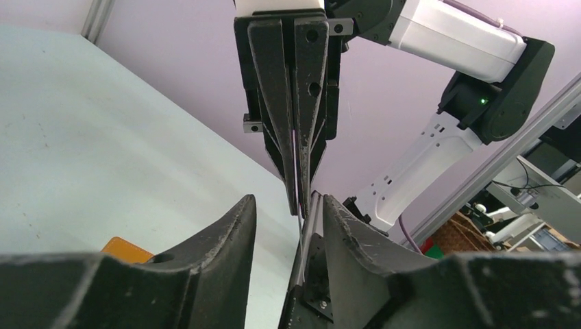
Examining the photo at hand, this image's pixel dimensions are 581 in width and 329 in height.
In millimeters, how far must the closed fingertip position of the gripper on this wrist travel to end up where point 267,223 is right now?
432

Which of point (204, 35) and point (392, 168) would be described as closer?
point (392, 168)

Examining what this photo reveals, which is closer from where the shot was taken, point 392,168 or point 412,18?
point 412,18

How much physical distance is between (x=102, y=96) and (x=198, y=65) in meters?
0.26

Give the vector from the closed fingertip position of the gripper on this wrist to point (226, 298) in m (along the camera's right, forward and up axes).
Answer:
(-0.016, -0.071, -0.018)

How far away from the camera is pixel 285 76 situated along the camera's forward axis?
0.19 meters

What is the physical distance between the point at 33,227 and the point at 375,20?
0.40 metres

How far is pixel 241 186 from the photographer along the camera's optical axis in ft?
2.02

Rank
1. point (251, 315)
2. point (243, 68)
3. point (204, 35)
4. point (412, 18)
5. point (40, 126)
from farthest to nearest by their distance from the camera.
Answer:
point (204, 35), point (40, 126), point (251, 315), point (412, 18), point (243, 68)

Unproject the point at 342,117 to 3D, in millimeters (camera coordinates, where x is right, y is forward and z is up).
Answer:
(131, 759, 124)

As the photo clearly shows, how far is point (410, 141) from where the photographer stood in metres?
0.75

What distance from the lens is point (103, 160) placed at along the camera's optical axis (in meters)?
0.43

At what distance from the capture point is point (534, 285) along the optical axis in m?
0.03

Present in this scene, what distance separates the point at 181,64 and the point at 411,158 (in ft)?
2.05

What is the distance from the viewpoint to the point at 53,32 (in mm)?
651

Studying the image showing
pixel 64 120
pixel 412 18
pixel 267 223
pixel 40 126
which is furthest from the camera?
pixel 267 223

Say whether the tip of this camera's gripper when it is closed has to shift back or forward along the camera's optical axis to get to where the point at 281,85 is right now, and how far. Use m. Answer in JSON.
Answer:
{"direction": "forward", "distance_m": 0.040}

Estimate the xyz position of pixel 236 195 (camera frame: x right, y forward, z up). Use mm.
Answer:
(-109, 583, -58)

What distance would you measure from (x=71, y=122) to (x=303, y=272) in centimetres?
44.7

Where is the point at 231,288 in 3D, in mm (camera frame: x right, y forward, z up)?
(-17, 84, -35)

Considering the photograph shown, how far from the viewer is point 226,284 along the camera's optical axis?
79 mm

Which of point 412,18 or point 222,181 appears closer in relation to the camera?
point 412,18

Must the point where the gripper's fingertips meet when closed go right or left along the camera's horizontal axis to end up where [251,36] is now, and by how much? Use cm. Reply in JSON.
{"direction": "left", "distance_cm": 2.3}

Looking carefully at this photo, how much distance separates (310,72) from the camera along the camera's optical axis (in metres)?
0.19

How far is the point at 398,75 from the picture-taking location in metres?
0.71

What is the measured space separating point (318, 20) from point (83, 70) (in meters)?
0.62

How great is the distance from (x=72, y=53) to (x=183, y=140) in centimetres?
31.0
